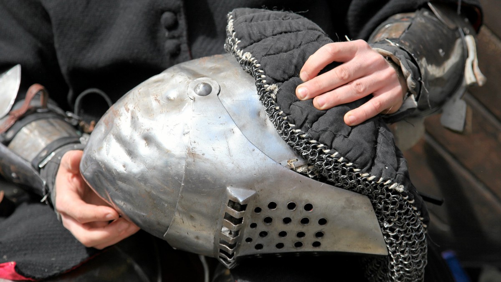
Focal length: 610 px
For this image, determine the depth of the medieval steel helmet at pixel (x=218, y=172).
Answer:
23.8 inches
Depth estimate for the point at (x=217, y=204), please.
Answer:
24.2 inches
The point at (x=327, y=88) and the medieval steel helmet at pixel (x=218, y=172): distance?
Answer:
5.5 inches
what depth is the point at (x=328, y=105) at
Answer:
24.0 inches
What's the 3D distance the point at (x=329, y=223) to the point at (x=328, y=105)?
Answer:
4.8 inches
